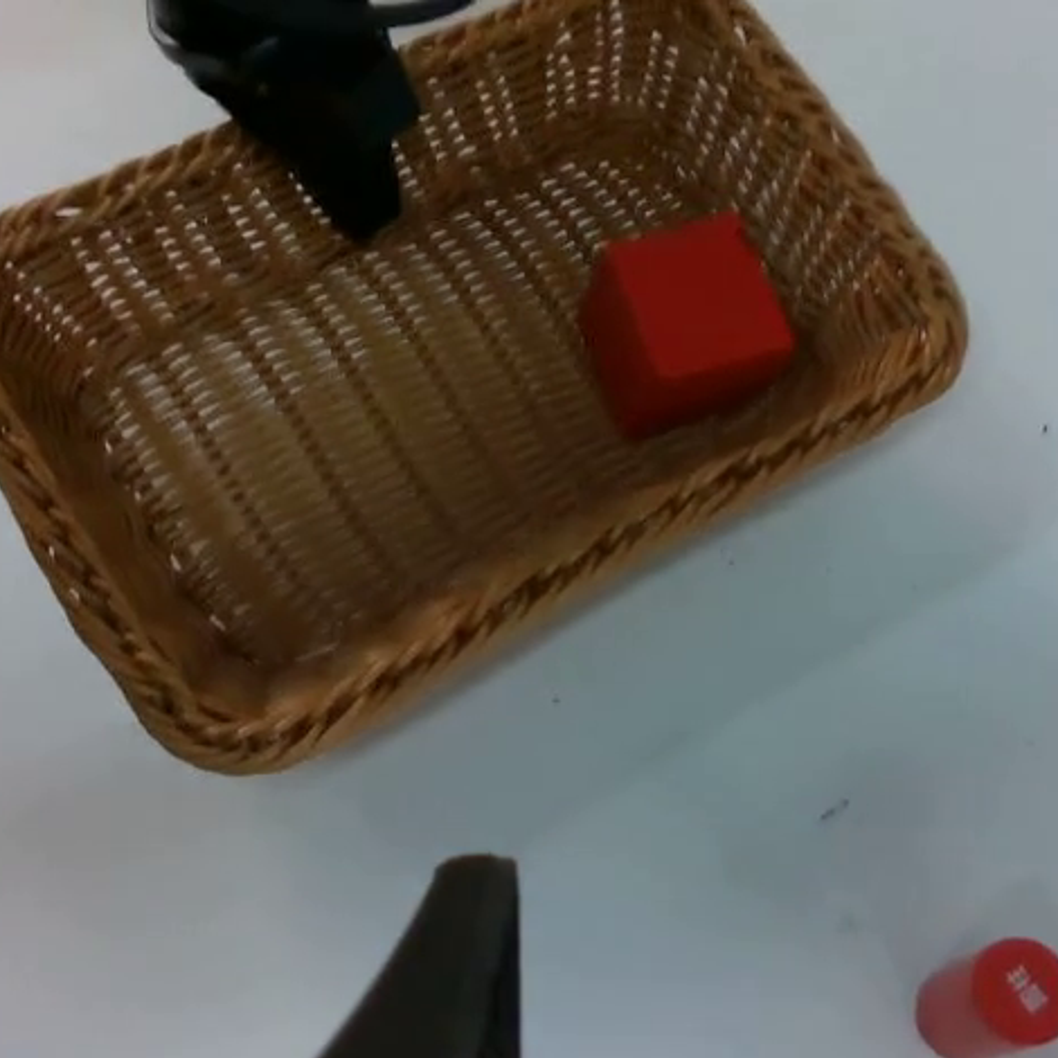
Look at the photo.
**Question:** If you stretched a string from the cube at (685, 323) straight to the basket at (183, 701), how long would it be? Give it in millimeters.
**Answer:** 202 mm

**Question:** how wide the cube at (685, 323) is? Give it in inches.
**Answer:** 2.8 in

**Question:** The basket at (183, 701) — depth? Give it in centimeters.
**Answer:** 39.0 cm

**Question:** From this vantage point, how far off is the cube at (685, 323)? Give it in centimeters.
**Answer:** 45.5 cm

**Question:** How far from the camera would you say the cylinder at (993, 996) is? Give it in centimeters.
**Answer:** 37.4 cm

